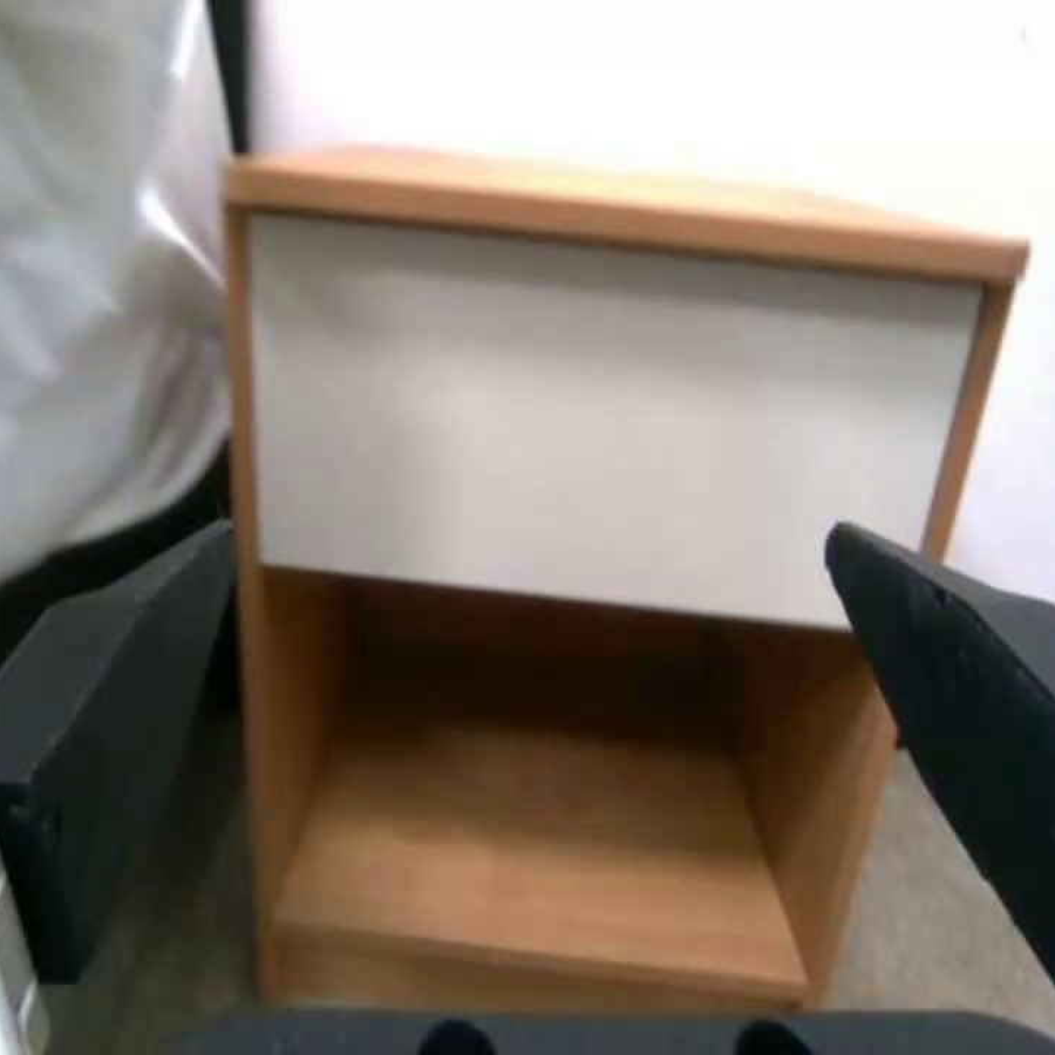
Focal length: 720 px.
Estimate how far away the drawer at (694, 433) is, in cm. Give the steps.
Actual size ≈ 35.8 cm
Endpoints: (253, 387), (940, 460)
Size in pixels = √((940 - 253)² + (460 - 387)²) = 691 px
Distance from the camera = focal length · actual size / size in pixels = 720 · 35.8 / 691 = 37.3 cm
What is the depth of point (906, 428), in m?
0.360
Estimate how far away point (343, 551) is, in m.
0.405
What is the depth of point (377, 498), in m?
0.394
